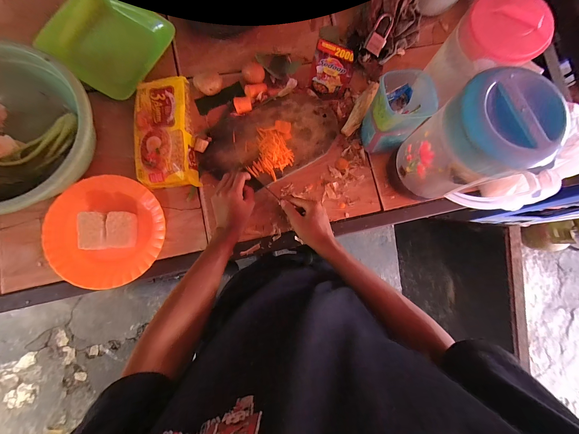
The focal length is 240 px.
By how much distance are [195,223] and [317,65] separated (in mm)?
436

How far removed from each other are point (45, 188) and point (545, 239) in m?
2.207

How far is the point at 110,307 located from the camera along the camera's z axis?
128.3cm

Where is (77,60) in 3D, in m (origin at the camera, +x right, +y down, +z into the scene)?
(-0.448, -0.330, 0.515)

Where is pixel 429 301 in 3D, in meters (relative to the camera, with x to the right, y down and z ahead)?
(0.596, 0.360, 1.039)

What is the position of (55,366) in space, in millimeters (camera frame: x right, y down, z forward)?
(-1186, 758, 1232)

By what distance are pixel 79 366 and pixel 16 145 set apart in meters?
1.295

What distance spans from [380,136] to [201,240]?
1.443 feet

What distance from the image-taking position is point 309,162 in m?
0.556

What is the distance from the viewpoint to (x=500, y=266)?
0.678 meters

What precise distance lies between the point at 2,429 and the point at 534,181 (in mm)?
2232

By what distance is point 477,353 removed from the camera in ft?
0.840

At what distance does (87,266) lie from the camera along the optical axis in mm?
478

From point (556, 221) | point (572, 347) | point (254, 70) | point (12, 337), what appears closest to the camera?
point (254, 70)

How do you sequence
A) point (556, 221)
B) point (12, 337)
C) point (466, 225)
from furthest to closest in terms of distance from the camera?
point (556, 221), point (12, 337), point (466, 225)

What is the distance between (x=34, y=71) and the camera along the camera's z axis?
0.499 m

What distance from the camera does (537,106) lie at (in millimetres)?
328

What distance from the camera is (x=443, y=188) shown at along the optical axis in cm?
48.0

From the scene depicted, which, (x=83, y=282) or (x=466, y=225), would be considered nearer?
(x=83, y=282)

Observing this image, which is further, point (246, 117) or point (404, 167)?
point (246, 117)

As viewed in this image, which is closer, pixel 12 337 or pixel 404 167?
pixel 404 167

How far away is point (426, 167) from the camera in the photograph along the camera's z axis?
434 millimetres

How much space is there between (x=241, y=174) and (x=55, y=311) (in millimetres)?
1492
